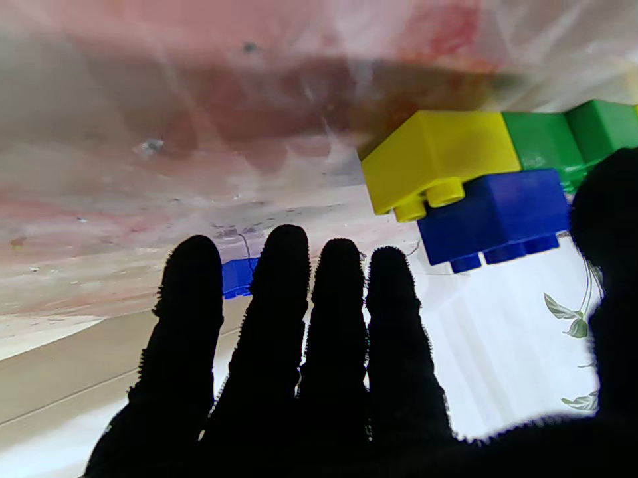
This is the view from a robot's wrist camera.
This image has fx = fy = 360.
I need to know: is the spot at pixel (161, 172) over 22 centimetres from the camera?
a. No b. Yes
a.
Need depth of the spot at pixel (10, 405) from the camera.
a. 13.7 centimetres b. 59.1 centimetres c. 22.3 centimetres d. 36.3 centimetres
d.
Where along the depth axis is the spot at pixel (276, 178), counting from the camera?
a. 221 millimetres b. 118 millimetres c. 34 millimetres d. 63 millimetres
b.
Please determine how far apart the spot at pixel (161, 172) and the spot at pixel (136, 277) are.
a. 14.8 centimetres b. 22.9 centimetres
a.
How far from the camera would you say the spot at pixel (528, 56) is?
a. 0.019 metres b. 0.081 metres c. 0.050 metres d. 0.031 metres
b.
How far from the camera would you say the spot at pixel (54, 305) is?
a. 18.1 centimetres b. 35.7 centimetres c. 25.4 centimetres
c.
